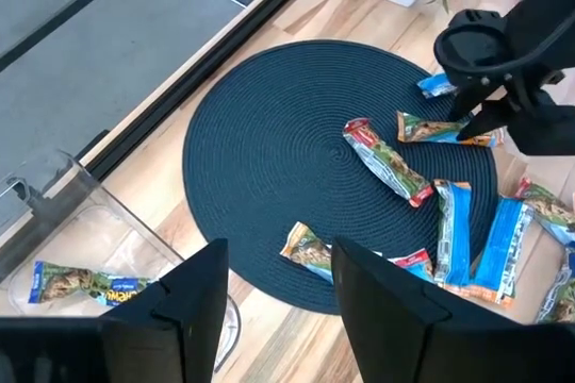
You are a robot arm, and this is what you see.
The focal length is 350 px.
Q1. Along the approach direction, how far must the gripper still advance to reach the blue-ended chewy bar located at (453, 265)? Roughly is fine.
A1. 9 in or so.

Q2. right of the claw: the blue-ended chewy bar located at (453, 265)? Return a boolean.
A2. True

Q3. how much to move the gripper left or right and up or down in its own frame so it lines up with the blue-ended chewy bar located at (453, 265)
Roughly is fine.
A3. Move the gripper 8 in right and 5 in down.

